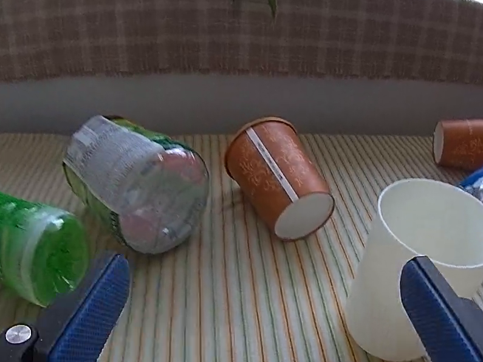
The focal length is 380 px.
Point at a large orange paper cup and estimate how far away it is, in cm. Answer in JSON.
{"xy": [268, 160], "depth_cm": 28.4}
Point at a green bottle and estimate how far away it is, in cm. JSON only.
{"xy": [32, 245], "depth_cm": 17.9}
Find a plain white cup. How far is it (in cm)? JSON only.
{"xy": [430, 218], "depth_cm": 21.0}
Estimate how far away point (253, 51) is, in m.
0.43
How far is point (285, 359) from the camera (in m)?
0.20
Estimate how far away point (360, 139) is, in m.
0.45
